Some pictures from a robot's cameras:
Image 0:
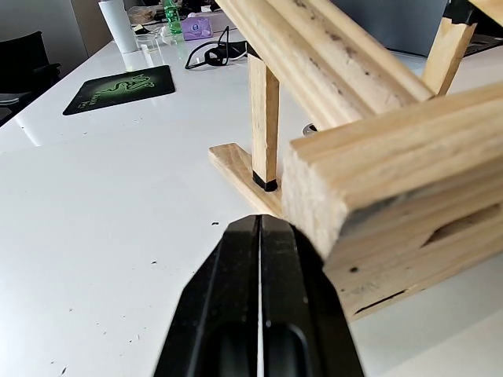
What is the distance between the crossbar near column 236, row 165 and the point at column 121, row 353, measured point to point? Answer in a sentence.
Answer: The direct distance between the crossbar near column 236, row 165 and the point at column 121, row 353 works out to 18.6cm.
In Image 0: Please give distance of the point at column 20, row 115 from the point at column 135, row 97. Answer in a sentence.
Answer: Measured in 3D, the distance from the point at column 20, row 115 to the point at column 135, row 97 is 26.7cm.
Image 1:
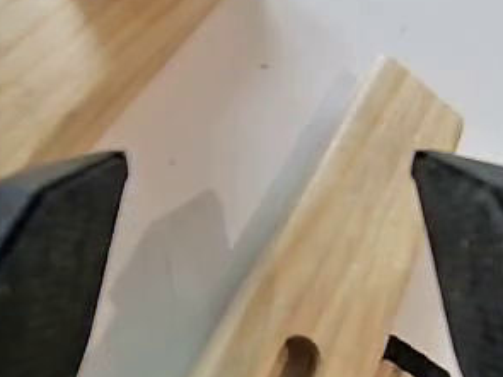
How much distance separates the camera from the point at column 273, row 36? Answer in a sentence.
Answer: From the viewpoint of this photo, the point at column 273, row 36 is 17.6cm away.
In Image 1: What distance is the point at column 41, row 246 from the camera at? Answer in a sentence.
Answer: Along the camera's viewing axis, the point at column 41, row 246 is 7.1cm out.
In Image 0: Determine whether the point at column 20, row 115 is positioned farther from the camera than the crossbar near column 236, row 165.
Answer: yes
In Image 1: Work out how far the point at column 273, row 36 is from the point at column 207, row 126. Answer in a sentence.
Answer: The direct distance between the point at column 273, row 36 and the point at column 207, row 126 works out to 4.5cm.
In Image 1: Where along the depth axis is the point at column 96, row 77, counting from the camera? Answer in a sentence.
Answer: The distance from the camera to the point at column 96, row 77 is 12.1cm.
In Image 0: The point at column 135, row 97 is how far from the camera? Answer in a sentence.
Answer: The point at column 135, row 97 appears at a camera distance of 53.3cm.
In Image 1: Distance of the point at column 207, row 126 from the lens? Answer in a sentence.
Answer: The point at column 207, row 126 lies at roughly 15.4cm from the camera.
